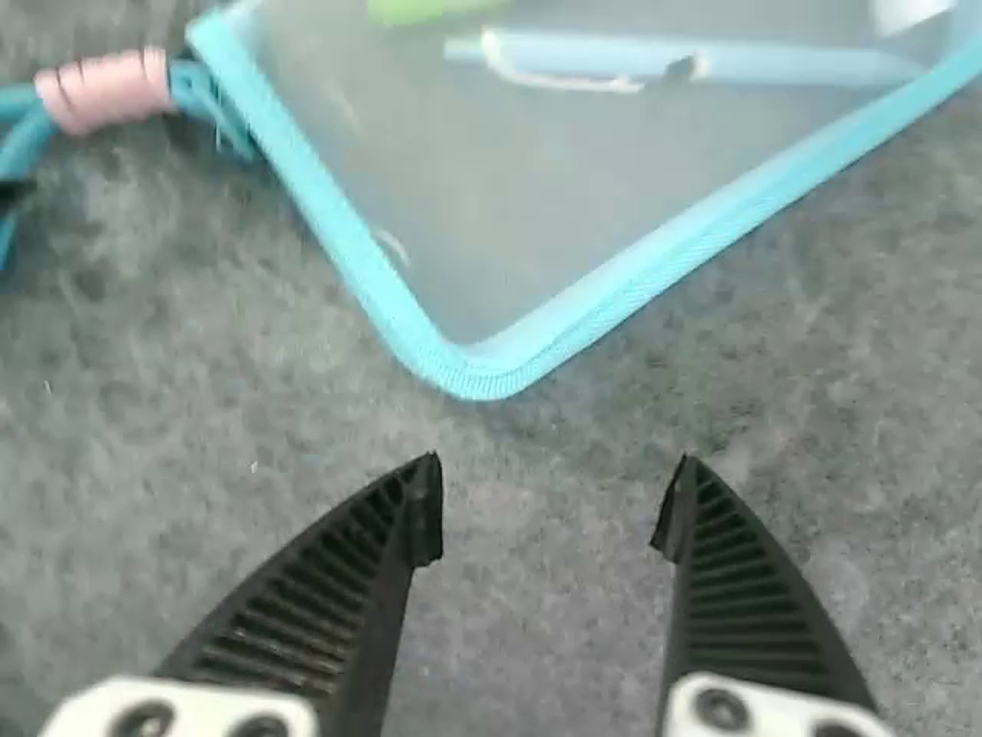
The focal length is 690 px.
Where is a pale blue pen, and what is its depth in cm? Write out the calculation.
Pixel: (527, 57)
Edge pixels: (445, 54), (914, 77)
Apparent span = √((914 − 445)² + (77 − 54)²) = 470 px
Physical span ≈ 15.0 cm
Depth = focal length × physical span ÷ apparent span = 690 × 15.0 ÷ 470 = 22.0 cm
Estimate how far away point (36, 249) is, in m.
0.196
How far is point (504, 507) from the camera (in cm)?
22.3
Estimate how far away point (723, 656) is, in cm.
8.4
